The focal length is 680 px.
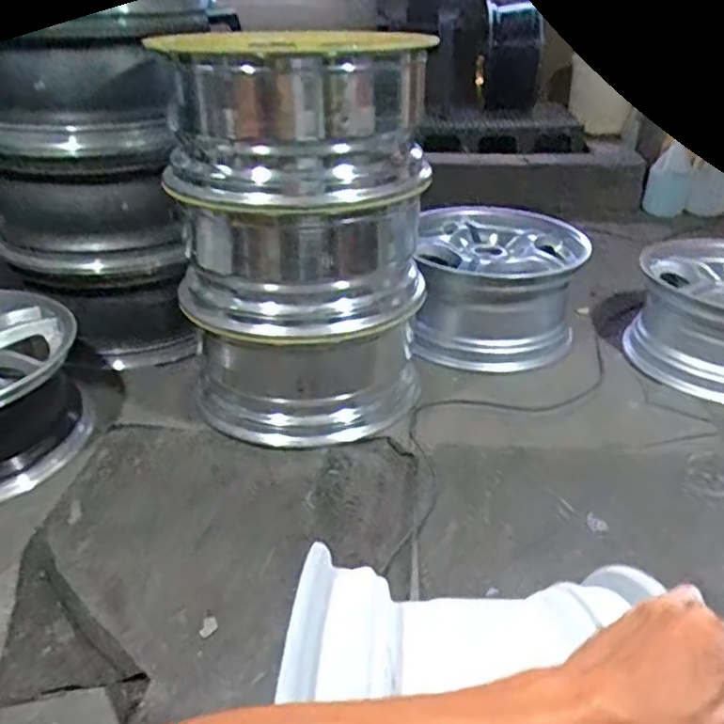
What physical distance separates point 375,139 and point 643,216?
1.657m

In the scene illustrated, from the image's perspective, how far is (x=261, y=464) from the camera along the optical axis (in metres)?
1.189

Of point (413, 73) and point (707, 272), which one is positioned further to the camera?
point (707, 272)

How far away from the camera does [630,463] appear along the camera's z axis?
3.945 feet

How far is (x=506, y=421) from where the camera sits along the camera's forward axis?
1306 mm

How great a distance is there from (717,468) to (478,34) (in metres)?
2.057

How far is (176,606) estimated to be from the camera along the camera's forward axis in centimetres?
94.6

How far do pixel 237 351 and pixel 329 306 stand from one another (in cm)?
21.2

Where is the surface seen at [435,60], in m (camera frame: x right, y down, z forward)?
(0.291, -1.189, 2.665)

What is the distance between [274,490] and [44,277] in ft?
2.469

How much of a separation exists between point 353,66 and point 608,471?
793 millimetres

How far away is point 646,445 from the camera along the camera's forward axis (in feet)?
4.127

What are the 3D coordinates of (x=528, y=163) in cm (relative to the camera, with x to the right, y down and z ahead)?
(59.2, -70.5, 239.7)

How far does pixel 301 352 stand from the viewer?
120.3 cm

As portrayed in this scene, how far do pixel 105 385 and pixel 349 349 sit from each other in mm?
622

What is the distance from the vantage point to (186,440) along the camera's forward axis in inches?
50.68

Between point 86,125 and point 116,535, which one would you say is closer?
point 116,535

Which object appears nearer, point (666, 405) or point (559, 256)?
point (666, 405)

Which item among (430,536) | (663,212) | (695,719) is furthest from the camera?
(663,212)

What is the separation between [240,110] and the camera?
41.68 inches

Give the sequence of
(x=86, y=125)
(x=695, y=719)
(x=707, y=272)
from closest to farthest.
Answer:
(x=695, y=719)
(x=86, y=125)
(x=707, y=272)

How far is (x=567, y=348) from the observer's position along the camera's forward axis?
1.568m

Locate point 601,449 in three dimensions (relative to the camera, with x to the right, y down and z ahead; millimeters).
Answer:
(438, 161, 1235)
